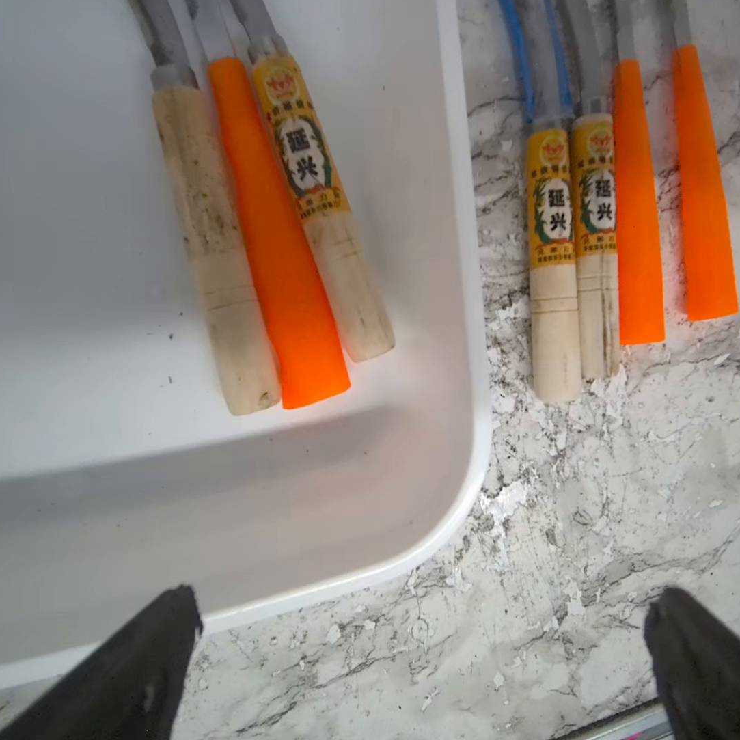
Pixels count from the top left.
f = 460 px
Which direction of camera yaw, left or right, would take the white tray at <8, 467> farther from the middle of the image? Right
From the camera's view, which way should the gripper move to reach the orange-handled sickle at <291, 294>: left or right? Left
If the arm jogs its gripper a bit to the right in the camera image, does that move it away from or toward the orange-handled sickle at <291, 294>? Away from
